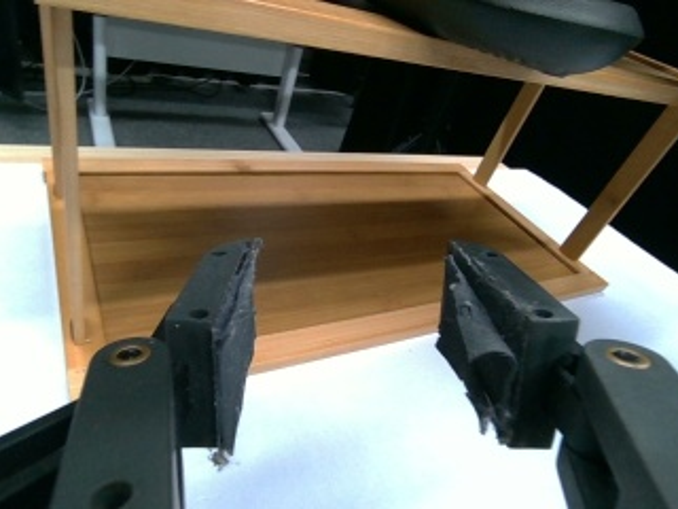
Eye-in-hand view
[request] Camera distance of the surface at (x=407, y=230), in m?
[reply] about 0.434 meters
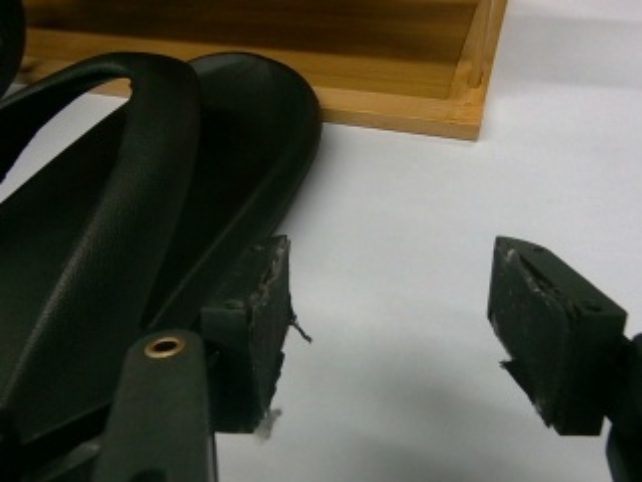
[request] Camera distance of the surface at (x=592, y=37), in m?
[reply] about 0.272 meters
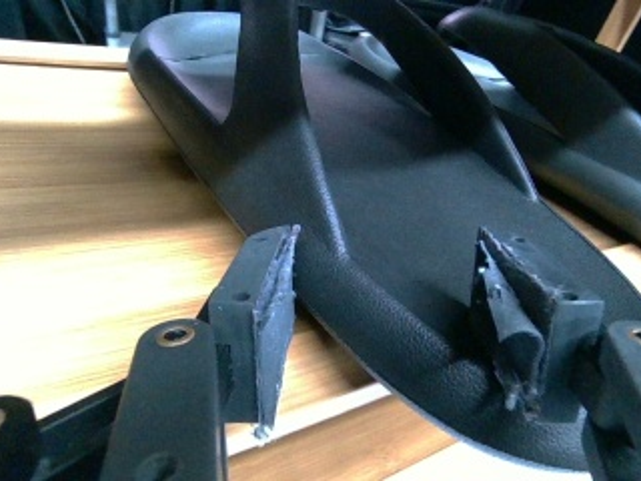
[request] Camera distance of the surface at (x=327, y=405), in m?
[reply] about 0.104 meters
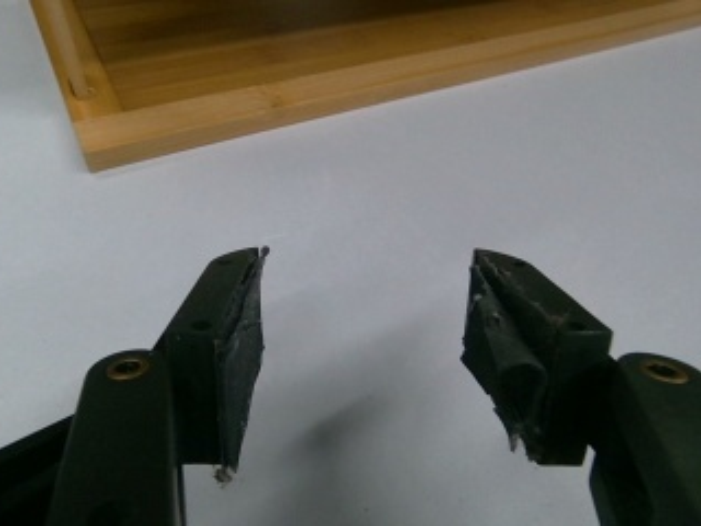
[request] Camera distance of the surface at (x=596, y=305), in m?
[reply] about 0.171 meters
